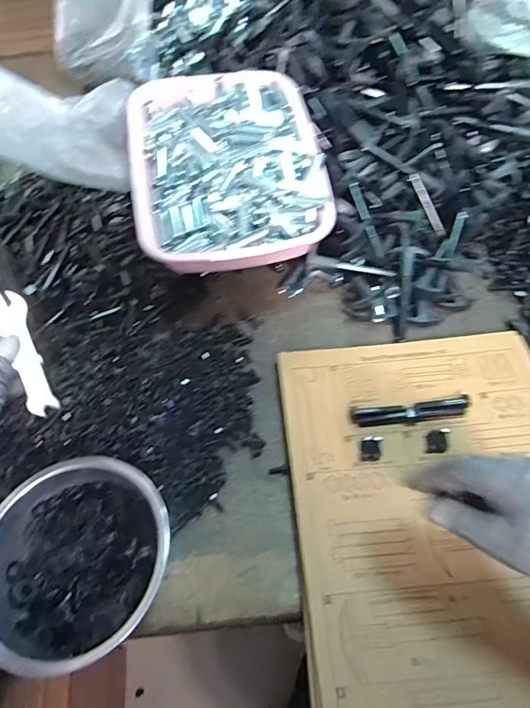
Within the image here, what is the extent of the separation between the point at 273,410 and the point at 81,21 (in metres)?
0.952

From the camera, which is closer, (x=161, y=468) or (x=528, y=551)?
(x=528, y=551)

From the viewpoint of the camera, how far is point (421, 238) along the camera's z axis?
685mm

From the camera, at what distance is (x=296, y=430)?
1.692 feet

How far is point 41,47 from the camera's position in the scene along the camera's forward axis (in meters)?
1.086

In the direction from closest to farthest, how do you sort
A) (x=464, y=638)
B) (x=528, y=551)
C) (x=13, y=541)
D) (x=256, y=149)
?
(x=528, y=551) → (x=464, y=638) → (x=13, y=541) → (x=256, y=149)

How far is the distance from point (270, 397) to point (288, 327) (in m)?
0.109

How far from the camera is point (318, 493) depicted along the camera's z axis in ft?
1.558

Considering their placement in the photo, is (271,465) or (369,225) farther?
(369,225)

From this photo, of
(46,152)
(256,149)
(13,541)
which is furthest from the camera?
(256,149)

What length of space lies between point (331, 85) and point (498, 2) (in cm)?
29.4

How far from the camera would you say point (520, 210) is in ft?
2.146

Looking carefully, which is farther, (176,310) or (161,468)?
(176,310)

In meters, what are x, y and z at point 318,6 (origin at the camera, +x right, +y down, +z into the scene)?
(0.095, -0.613, 0.806)

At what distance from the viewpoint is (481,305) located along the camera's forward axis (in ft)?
2.039

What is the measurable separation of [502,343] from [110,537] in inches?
19.84

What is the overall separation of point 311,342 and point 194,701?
35.74 inches

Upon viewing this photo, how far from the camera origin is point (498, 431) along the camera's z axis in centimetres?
50.7

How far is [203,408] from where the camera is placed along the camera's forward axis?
0.539m

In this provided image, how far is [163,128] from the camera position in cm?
65.6

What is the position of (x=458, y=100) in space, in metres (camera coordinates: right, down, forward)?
(0.299, -0.391, 0.704)

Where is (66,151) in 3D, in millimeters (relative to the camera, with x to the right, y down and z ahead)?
(-239, -243, 548)

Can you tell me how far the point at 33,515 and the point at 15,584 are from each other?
62 mm
